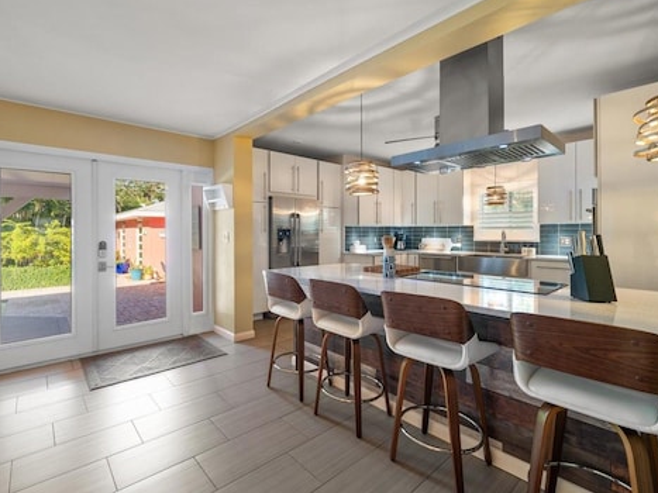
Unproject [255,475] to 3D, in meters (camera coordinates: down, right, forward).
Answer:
(1.22, -0.40, 1.76)

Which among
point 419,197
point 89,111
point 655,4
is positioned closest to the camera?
point 655,4

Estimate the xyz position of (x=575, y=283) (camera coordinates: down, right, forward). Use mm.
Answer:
(193, 1275, 1920)

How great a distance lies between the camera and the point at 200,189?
408 cm

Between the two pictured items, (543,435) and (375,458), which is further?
(375,458)

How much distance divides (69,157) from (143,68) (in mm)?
1528

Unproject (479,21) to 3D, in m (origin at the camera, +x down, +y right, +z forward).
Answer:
(-1.20, 0.78, 1.85)

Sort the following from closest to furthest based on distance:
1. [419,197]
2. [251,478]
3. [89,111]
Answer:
[251,478] < [89,111] < [419,197]

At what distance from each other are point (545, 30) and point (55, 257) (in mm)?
4504

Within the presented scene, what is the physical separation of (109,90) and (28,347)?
2530mm

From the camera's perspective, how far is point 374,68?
231 cm

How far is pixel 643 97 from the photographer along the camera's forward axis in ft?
9.45

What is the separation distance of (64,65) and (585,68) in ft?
13.3

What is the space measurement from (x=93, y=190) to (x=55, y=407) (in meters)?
2.10

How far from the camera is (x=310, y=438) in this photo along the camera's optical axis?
210cm

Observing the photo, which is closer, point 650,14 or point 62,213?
point 650,14

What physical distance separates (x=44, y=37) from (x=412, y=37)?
7.59 ft

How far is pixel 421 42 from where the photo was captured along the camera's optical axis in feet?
6.72

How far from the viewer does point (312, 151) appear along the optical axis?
18.2 feet

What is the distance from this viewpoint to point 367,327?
6.88ft

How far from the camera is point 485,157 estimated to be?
245cm

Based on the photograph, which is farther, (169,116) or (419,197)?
(419,197)

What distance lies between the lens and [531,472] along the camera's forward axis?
1453 mm
